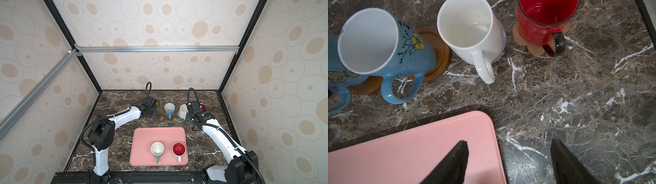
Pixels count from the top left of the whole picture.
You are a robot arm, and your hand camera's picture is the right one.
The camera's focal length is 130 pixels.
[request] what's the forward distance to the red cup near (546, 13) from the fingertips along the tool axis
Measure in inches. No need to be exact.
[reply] ~9 inches
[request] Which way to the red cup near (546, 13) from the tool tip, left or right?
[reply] right
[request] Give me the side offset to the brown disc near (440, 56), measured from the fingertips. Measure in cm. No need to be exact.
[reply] left 14 centimetres
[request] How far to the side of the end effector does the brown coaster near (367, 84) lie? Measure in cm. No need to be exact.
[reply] left 29 centimetres
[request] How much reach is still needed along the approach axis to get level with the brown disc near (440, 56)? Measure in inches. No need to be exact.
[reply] ~8 inches
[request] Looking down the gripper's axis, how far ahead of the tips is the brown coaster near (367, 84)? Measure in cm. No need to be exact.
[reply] ~17 centimetres
